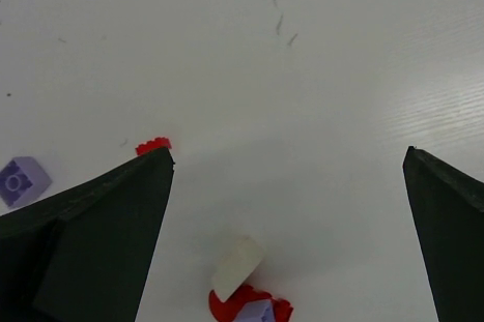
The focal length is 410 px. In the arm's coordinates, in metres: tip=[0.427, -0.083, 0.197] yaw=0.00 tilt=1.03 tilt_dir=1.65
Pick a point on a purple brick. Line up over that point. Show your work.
Purple brick: at (23, 179)
Going straight down, the gripper lands at: (326, 163)
Gap right in the picture ≈ -0.253 m
Gap up in the picture ≈ -0.012 m
Picture right, in the arm's axes = (cos(yaw), sin(yaw)) = (cos(0.00), sin(0.00)) = (1.000, 0.000)
Picture up, in the arm's axes = (-sin(yaw), cos(yaw)) = (0.000, 1.000)
Move = gap right * picture right + gap up * picture up = -0.253 * (1.000, 0.000) + (-0.012) * (0.000, 1.000) = (-0.253, -0.012) m
Goal = tip + move = (0.427, -0.083) + (-0.253, -0.012) = (0.174, -0.095) m
Distance to move = sqrt((-0.253)^2 + (-0.012)^2) = 0.253 m
Lined up before moving (within 0.02 m)? 0.253 >= 0.02, so no
